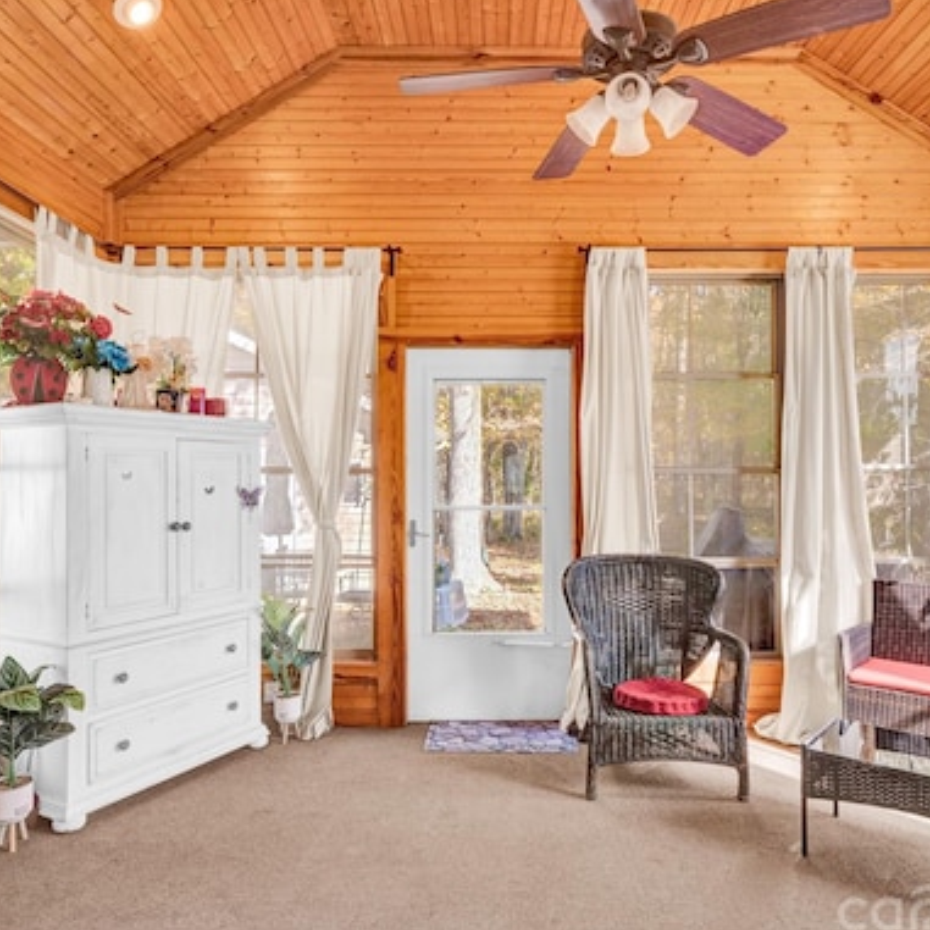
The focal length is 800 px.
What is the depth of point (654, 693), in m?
3.156
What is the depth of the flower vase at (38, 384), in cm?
289.8
